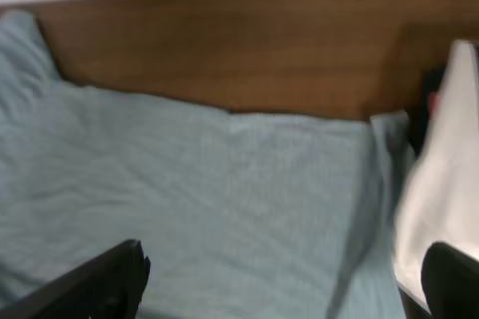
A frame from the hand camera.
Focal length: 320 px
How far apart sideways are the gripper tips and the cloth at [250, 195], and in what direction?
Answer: For the cloth at [250, 195]: 3.5 cm to the left.
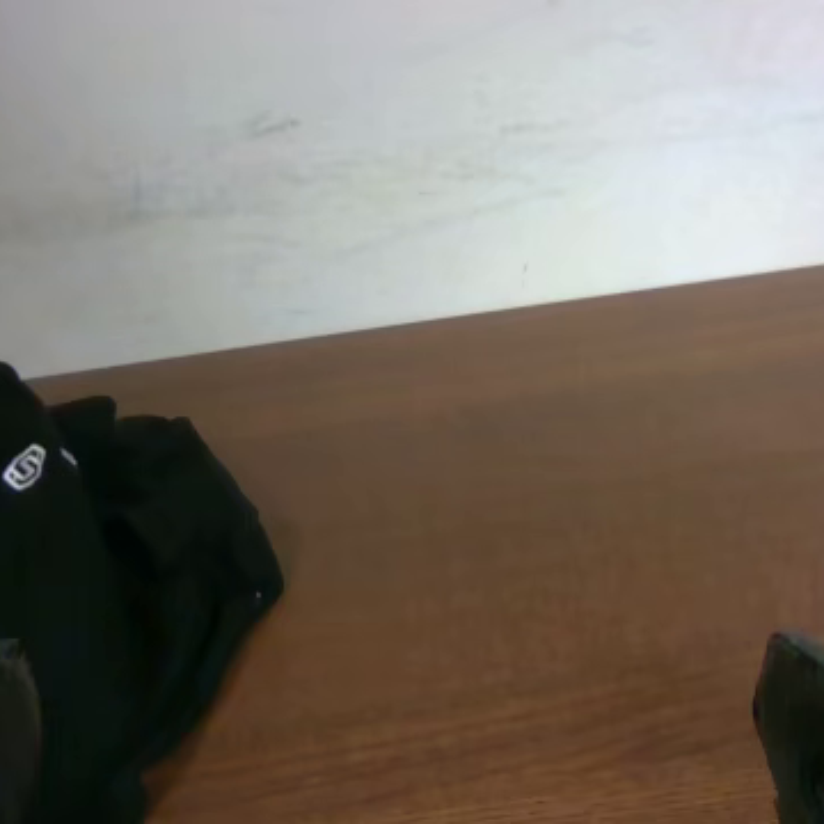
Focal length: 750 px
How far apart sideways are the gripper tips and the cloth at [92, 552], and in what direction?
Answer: For the cloth: 13.2 cm to the left.
